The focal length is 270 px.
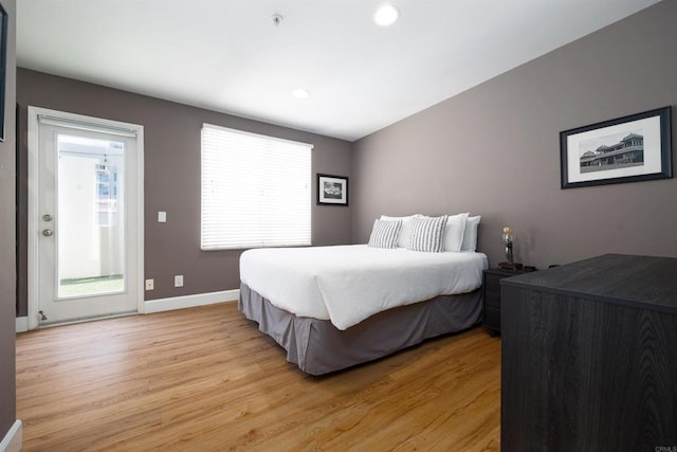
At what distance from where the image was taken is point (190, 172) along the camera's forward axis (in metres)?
3.36

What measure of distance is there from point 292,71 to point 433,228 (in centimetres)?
212

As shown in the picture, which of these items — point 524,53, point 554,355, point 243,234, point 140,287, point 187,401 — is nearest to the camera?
point 554,355

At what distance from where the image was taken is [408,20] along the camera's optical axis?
1.98 metres

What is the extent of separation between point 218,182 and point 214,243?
80cm

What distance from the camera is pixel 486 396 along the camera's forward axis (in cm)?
157

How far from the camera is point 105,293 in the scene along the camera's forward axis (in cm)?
296

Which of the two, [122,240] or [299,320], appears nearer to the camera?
[299,320]

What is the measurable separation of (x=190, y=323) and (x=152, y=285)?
785 mm

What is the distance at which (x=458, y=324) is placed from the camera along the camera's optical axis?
97.9 inches

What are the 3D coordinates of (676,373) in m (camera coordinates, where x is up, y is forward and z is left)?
(-0.31, 0.57, -0.71)

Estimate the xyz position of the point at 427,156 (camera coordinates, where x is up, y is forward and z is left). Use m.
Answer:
(0.90, 3.48, -1.15)

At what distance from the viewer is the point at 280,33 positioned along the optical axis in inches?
83.5

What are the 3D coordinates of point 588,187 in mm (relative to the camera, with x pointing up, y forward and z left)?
(307, 2186, -2018)

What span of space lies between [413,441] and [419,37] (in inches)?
105

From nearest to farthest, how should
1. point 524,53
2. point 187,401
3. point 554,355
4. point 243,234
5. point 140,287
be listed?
point 554,355, point 187,401, point 524,53, point 140,287, point 243,234

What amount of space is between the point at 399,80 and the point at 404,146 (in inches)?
43.7

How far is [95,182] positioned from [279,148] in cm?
216

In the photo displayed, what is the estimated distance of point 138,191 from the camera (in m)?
3.06

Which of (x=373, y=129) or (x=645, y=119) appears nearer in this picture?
(x=645, y=119)

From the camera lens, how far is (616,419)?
639mm

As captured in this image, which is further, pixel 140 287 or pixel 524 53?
pixel 140 287

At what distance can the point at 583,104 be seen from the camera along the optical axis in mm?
2207
